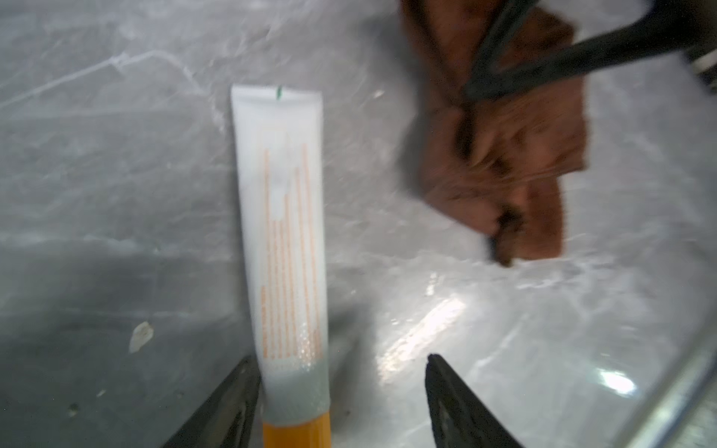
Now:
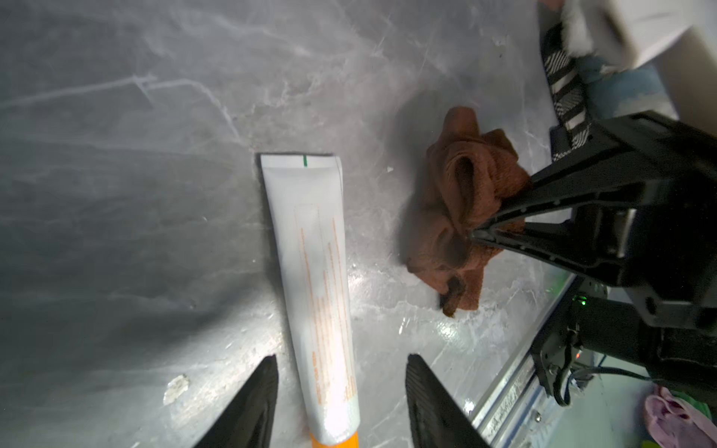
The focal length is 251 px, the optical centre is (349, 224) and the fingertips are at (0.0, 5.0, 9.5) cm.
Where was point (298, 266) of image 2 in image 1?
[256, 187]
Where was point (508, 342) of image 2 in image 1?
[666, 325]
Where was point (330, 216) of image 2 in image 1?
[301, 141]
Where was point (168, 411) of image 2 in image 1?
[133, 360]
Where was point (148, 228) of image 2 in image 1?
[119, 176]
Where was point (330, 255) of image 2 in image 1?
[297, 179]
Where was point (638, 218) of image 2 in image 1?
out of view
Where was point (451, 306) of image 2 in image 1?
[505, 249]
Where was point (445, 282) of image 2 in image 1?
[493, 219]
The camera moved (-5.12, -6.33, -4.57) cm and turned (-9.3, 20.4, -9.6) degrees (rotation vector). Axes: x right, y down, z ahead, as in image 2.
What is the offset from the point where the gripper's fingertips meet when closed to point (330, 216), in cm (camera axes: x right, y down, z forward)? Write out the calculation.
Same point in image 1: (301, 141)
Lens distortion: small
With the camera's turn undone = (301, 141) rotated by (9.3, -20.4, 9.6) degrees = (212, 59)
Disparity in y = 59 − 216 = -157 px
Pixels from centre = 59 − 224 = -165 px
Depth = (focal length × move down − pixels from centre × move ahead) / disparity = (251 × (-6.33) − (-165) × (-4.57)) / (-157) = (-1588.83 − 754.05) / (-157) = -2342.88 / (-157) = 14.9 cm
Right of the camera = (x − centre x) × depth / focal length = (330 − 349) × 14.9 / 251 = -1.1 cm
Down from the camera = (y − centre y) × depth / focal length = (216 − 224) × 14.9 / 251 = -0.5 cm
Offset = (right, down, depth) − fingertips = (-1.1, -0.5, 14.9) − (0.0, 5.0, 9.5) = (-1.1, -5.5, 5.4) cm
Is that point where the fingertips would close? no
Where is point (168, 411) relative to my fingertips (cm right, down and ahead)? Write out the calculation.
Same point in image 1: (133, 360)
Lens distortion: small
With the camera's turn undone = (133, 360) rotated by (9.3, -20.4, 9.6) degrees = (-102, 306)
Disparity in x = -102 − 168 = -270 px
Pixels from centre = -102 − 349 = -451 px
Depth = (focal length × move right − pixels from centre × move ahead) / disparity = (251 × (-5.12) − (-451) × (-4.57)) / (-270) = (-1285.12 − 2061.07) / (-270) = -3346.19 / (-270) = 12.4 cm
Right of the camera ≈ -9.0 cm
Down from the camera ≈ 8.7 cm
Offset = (right, down, depth) − fingertips = (-9.0, 8.7, 12.4) − (0.0, 5.0, 9.5) = (-9.0, 3.7, 2.9) cm
Is that point where the fingertips would close? no
